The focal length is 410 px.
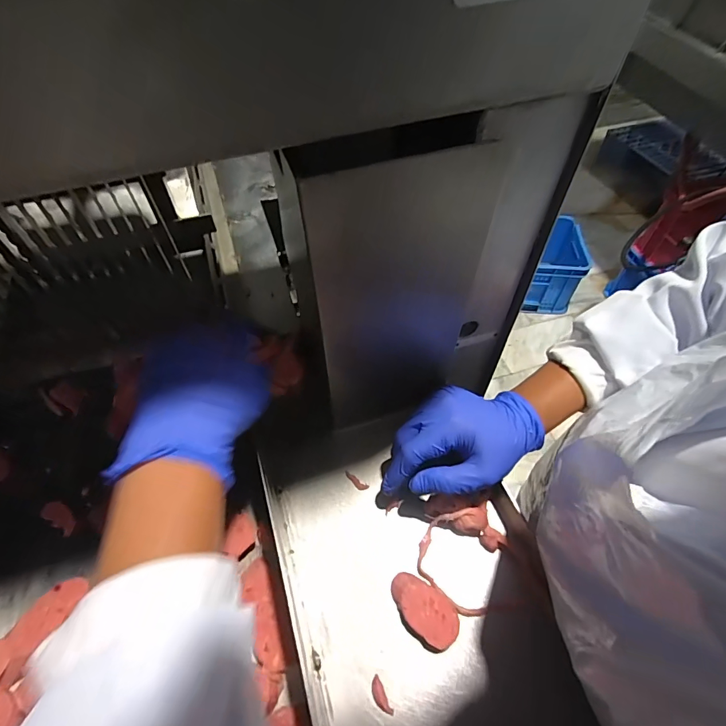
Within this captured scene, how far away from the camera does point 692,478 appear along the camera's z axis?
0.713ft

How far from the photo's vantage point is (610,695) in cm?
19.4

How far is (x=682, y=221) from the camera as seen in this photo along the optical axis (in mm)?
1386

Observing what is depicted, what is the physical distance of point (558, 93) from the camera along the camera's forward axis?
214mm

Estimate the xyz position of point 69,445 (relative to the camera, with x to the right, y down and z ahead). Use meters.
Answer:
(-0.298, 0.084, 0.410)

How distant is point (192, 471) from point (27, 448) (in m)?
0.32

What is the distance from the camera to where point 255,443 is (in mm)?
380

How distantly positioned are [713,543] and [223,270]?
1.774ft

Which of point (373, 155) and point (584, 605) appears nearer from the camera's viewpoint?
point (373, 155)

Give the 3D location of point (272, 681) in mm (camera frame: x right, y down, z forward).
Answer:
(-65, 227, 286)

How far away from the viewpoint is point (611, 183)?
85.48 inches

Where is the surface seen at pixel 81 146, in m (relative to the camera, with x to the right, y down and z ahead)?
(-0.114, -0.087, 0.167)

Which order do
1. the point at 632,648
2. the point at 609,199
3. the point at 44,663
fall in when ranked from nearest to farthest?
1. the point at 44,663
2. the point at 632,648
3. the point at 609,199

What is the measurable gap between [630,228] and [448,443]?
2306mm

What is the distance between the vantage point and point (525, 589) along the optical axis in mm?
330

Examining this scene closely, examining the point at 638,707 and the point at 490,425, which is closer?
the point at 638,707

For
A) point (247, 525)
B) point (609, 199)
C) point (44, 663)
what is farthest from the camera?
point (609, 199)

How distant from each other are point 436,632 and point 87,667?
23.8 centimetres

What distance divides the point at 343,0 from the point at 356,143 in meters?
0.05

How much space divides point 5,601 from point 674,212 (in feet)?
5.79

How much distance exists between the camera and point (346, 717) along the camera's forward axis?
0.932 ft

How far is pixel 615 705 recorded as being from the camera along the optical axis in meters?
0.19

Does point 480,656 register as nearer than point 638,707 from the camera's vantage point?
No
